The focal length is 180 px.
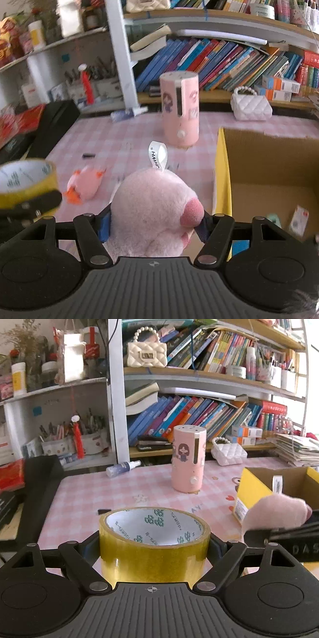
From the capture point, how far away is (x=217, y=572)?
0.218 ft

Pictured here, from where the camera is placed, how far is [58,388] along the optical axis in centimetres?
50.1

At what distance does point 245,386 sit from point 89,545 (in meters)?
0.869

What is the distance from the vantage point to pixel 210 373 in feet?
1.818

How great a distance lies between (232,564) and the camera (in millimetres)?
71

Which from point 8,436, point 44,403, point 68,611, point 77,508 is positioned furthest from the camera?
point 44,403

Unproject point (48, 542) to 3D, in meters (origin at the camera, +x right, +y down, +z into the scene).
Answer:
(-0.228, 0.129, 0.311)

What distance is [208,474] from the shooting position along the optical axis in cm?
57.5

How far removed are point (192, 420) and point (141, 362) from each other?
30.5cm

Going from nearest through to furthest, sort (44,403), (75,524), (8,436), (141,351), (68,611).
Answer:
(68,611) → (75,524) → (141,351) → (8,436) → (44,403)

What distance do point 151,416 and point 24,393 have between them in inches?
19.11

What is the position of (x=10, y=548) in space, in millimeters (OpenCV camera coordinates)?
(-337, 154, 289)

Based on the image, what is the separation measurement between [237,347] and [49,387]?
0.737 meters

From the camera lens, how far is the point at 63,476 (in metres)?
0.563

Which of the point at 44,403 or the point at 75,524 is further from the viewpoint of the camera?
the point at 44,403

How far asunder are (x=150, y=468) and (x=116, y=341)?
42.5 centimetres

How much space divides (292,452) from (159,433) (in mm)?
554

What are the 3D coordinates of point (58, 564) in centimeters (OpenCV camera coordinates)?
(-5.2, 4.5, 7.8)

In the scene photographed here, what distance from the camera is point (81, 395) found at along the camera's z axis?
0.706 m

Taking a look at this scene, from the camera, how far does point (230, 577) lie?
0.065 metres

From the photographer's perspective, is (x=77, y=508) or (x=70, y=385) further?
(x=70, y=385)

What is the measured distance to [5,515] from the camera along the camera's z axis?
31.6 cm
